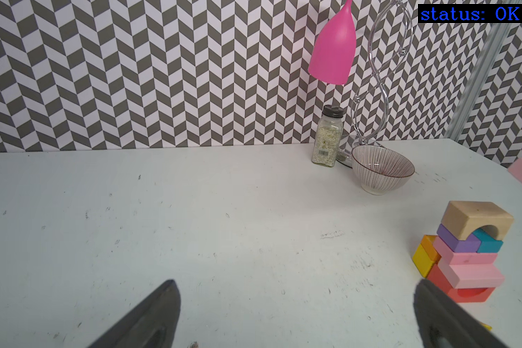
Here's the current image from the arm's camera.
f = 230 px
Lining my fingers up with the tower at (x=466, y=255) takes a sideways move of 19 cm right.
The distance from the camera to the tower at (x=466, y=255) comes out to 26 cm.
